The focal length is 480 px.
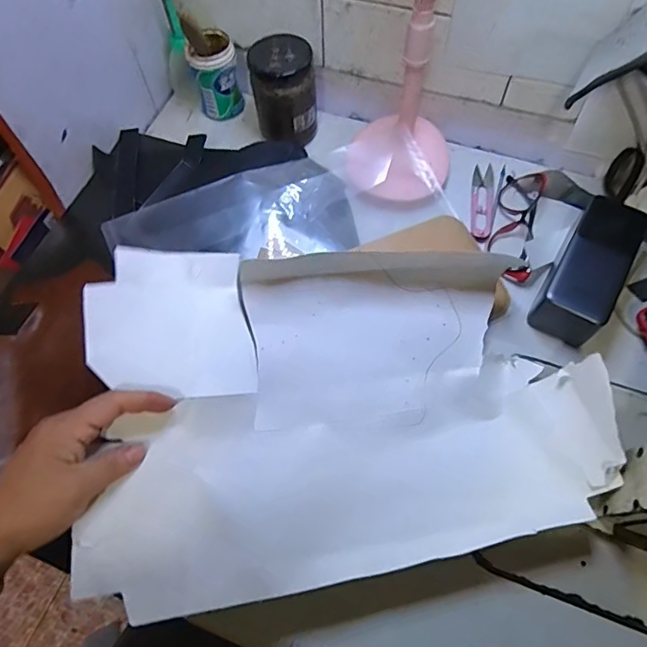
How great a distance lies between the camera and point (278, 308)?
410 mm

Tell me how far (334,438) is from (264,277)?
144mm

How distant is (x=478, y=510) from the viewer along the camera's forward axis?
35.7 centimetres

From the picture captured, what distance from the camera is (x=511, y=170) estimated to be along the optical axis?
52.8cm

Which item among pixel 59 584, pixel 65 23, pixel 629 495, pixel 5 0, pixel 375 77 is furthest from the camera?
pixel 59 584

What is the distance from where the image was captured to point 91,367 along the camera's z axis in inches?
13.02

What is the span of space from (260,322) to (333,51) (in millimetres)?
327

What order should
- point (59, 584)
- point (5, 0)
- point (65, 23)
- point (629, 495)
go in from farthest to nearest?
point (59, 584), point (65, 23), point (5, 0), point (629, 495)

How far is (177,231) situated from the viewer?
17.27 inches

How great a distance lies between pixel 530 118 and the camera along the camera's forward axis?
511 millimetres

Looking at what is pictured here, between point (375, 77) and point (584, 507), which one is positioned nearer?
point (584, 507)

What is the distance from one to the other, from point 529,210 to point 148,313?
383mm

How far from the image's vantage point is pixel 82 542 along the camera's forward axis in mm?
312

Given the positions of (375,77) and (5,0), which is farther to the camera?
(375,77)

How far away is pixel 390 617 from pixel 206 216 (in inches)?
14.22

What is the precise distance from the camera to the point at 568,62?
17.94 inches

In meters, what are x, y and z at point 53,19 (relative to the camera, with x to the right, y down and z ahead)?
(-0.240, -0.271, 0.431)

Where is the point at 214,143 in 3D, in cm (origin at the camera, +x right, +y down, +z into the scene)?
(-12.5, -20.6, 55.4)

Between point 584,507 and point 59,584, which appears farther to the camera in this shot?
point 59,584

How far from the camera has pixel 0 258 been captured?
1.594 feet

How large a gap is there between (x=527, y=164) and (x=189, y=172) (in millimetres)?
362

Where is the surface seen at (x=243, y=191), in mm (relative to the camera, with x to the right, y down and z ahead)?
(-75, -124, 453)

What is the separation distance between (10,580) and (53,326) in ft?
3.09
